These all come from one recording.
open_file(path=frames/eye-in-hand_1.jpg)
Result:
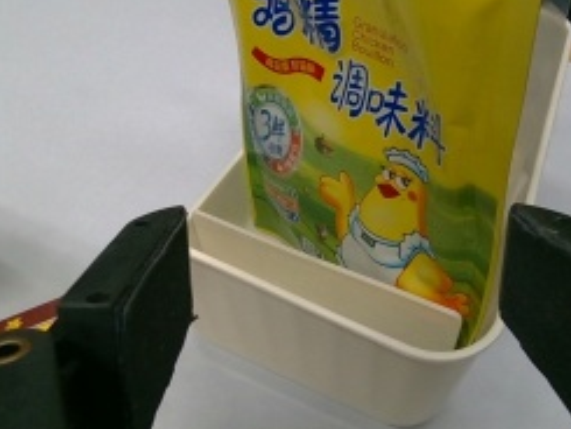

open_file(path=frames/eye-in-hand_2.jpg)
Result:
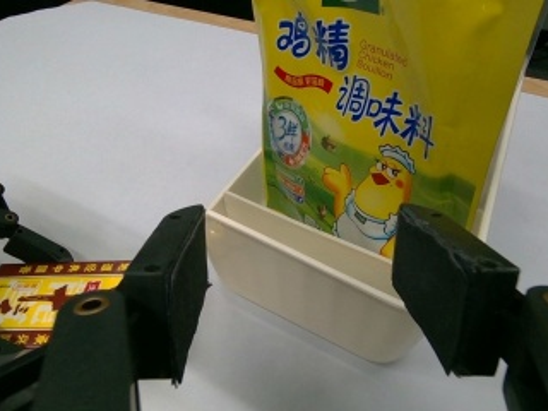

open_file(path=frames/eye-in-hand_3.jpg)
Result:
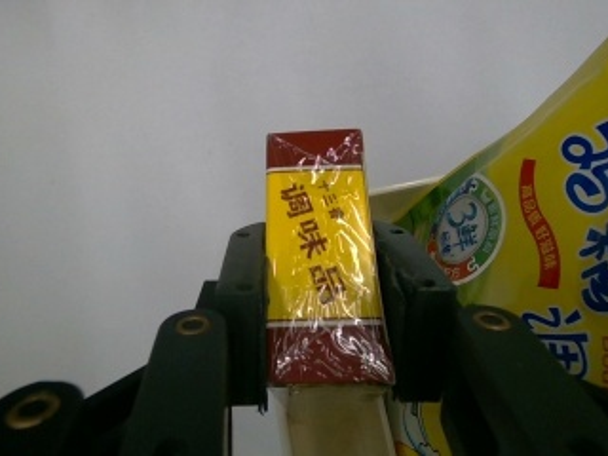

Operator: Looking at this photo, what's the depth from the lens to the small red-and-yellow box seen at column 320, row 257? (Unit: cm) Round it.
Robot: 9 cm
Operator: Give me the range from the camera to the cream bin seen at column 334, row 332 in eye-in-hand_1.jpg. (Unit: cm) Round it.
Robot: 17 cm
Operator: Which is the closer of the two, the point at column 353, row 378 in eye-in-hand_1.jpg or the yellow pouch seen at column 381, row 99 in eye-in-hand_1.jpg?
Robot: The yellow pouch seen at column 381, row 99 in eye-in-hand_1.jpg
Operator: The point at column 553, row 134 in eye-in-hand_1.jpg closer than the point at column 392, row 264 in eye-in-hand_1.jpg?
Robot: No
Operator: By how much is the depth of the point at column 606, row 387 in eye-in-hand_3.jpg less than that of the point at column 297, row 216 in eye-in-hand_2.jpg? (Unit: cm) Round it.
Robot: 16 cm
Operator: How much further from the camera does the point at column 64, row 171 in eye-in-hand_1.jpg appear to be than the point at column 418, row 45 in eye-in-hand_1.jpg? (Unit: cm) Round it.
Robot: 21 cm
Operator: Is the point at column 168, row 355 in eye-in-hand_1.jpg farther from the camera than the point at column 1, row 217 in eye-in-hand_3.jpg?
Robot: No
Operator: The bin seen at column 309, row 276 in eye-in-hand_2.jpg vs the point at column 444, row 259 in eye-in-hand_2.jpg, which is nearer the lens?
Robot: The point at column 444, row 259 in eye-in-hand_2.jpg
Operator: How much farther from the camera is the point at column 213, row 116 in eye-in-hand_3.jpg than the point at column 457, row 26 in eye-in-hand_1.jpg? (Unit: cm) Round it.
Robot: 13 cm
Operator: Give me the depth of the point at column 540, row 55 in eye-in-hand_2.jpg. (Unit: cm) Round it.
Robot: 175 cm
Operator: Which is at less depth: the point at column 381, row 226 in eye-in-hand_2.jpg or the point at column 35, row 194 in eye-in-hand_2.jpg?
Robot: The point at column 381, row 226 in eye-in-hand_2.jpg
